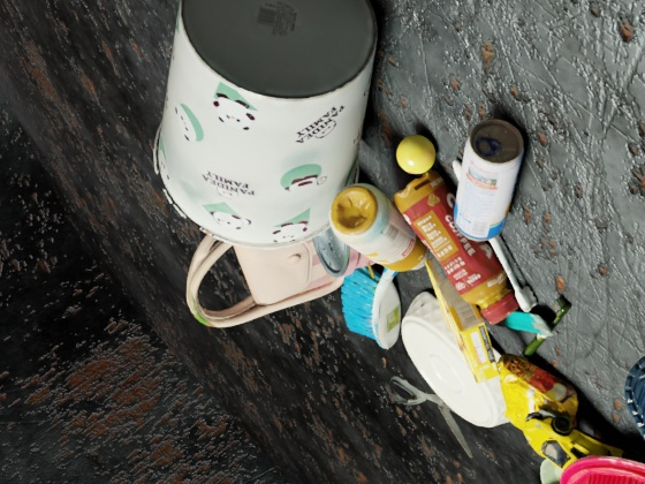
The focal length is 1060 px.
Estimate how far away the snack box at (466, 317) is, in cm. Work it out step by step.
Opposite edges: (430, 252), (493, 378)
Physical size parallel to the image plane ≈ 16.2 cm
Apparent size = √((493 − 430)² + (378 − 252)²) = 141 px
Distance = focal length × physical size / apparent size = 1060 × 16.2 / 141 = 121.8 cm
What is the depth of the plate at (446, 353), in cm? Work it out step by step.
Opposite edges: (412, 300), (508, 422)
Physical size parallel to the image plane ≈ 20.1 cm
Apparent size = √((508 − 412)² + (422 − 300)²) = 155 px
Distance = focal length × physical size / apparent size = 1060 × 20.1 / 155 = 137.5 cm
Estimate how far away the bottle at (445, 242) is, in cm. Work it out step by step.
Opposite edges: (411, 179), (506, 318)
Physical size parallel to the image plane ≈ 18.0 cm
Apparent size = √((506 − 411)² + (318 − 179)²) = 168 px
Distance = focal length × physical size / apparent size = 1060 × 18.0 / 168 = 113.6 cm
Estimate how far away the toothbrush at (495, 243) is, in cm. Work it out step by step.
Opposite edges: (458, 161), (531, 310)
Physical size parallel to the image plane ≈ 17.3 cm
Apparent size = √((531 − 458)² + (310 − 161)²) = 166 px
Distance = focal length × physical size / apparent size = 1060 × 17.3 / 166 = 110.5 cm
